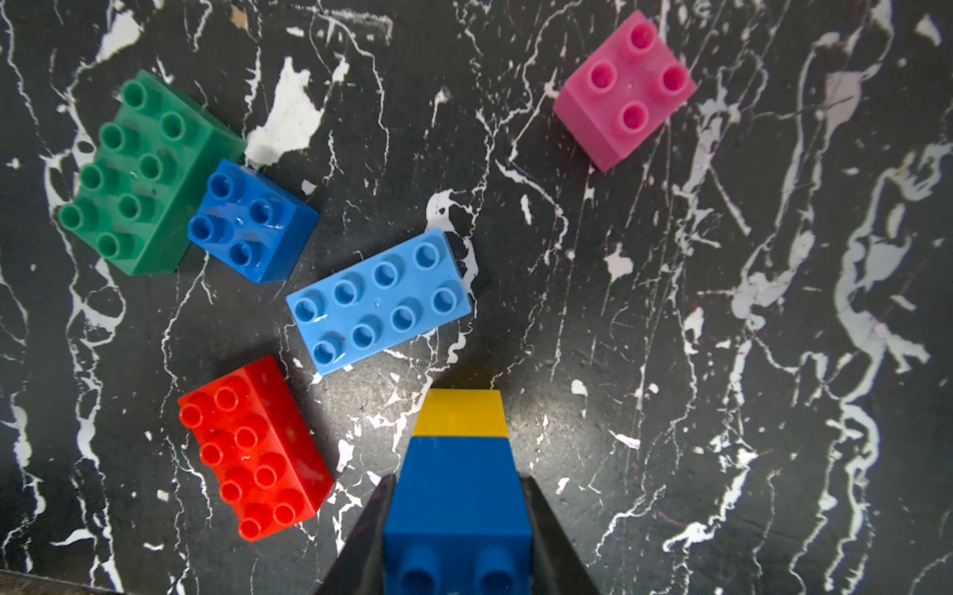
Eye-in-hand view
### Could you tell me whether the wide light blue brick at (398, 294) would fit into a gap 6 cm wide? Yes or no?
Yes

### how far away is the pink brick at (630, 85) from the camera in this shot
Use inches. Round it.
4 in

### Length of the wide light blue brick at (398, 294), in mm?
64 mm

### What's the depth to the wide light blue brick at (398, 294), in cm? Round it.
12 cm

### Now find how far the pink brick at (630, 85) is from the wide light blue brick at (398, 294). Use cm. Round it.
10 cm

